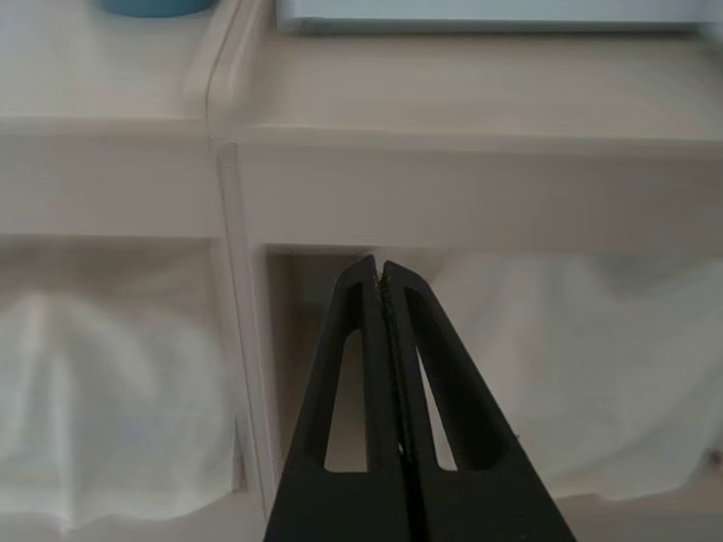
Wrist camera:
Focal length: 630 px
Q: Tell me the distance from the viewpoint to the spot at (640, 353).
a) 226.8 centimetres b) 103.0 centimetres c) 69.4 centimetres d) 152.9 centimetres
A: c)
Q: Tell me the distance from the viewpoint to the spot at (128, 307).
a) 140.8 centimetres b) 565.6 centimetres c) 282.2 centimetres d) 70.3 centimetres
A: d)
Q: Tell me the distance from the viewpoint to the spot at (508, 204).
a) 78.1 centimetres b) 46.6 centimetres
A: b)
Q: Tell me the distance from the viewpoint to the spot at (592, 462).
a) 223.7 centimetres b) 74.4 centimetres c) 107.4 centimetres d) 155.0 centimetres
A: b)
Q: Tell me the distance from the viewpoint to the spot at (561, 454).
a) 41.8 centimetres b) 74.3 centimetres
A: b)
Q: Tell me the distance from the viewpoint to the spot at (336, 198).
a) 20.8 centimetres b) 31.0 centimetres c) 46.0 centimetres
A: c)
